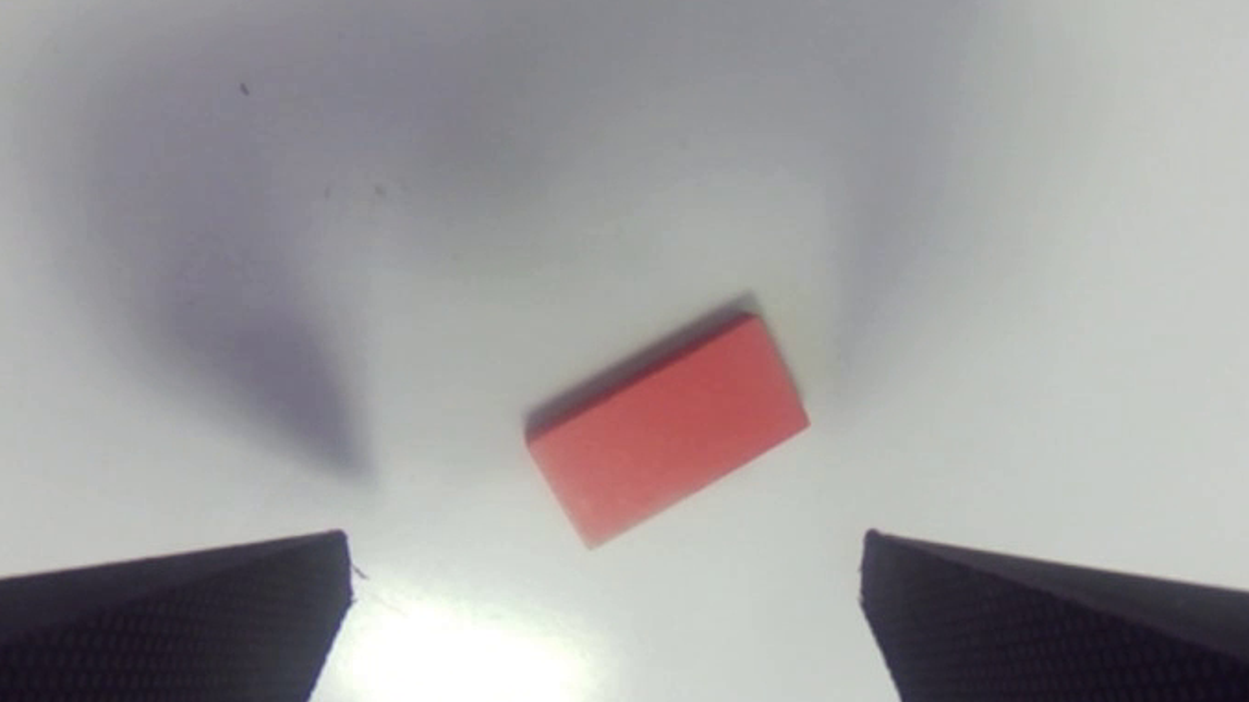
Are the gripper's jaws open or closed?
The gripper's jaws are open, with a wide gap between them.
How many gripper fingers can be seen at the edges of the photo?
Two gripper fingers can be seen.
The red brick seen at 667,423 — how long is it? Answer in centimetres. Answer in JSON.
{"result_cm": 4.2}
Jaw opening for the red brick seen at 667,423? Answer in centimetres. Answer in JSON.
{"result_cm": 2.2}
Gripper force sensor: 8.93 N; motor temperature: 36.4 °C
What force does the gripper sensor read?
8.93 N
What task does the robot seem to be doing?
Reaching to pick up a block
